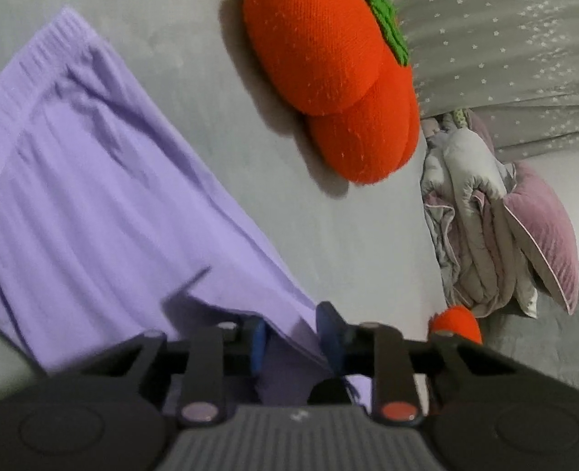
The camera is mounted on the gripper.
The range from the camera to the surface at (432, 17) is 163.7 cm.
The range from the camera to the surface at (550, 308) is 99.3 cm.
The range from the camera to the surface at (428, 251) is 80.2 cm.
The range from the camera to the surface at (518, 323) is 99.0 cm.
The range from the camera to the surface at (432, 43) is 174.4 cm.
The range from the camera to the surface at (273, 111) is 25.1 cm.
